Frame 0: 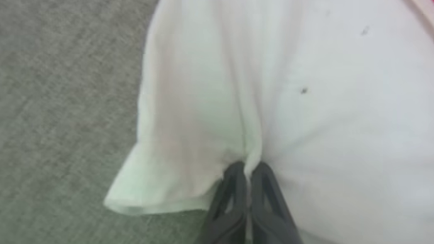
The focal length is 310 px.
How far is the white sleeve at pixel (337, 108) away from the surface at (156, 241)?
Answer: approx. 3 in
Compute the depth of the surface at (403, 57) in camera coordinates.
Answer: approx. 4 in
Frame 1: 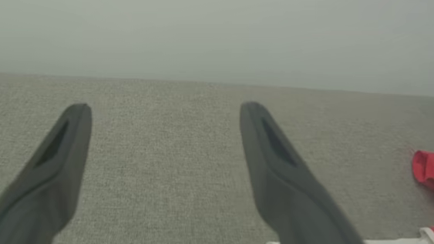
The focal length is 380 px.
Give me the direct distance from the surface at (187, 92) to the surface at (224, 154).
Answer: approx. 5 in
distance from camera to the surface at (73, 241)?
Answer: approx. 9 in
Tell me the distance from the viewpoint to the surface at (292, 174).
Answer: approx. 3 in
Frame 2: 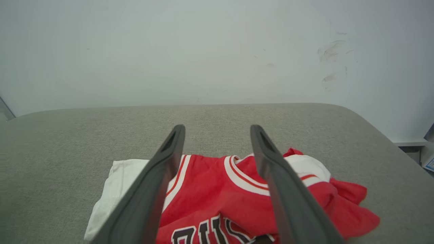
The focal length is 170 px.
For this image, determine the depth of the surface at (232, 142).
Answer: approx. 13 in
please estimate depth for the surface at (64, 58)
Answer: approx. 24 in
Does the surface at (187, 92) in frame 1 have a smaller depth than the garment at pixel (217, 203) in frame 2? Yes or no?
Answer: no
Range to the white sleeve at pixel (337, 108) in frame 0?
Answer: approx. 4 in
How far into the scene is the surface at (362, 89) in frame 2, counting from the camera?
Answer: approx. 23 in
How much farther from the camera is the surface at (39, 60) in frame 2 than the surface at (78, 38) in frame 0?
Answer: 20 in
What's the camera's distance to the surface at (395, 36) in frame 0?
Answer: approx. 4 in
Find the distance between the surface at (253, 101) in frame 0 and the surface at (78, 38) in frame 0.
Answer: approx. 2 in
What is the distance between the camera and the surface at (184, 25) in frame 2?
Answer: approx. 21 in
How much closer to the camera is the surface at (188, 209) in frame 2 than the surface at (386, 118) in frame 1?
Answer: 9 in
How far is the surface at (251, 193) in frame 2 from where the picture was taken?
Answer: approx. 7 in
